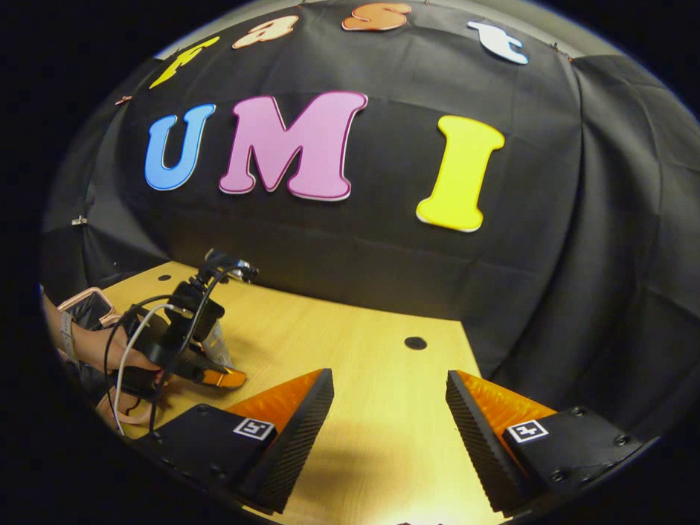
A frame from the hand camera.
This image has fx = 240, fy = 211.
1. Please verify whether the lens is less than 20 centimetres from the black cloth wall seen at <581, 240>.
No
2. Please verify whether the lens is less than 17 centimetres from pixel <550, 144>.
No
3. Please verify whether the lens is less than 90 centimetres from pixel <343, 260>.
Yes
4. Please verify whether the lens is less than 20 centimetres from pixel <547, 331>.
No
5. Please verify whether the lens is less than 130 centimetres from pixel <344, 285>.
Yes
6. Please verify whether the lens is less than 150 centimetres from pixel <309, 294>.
Yes
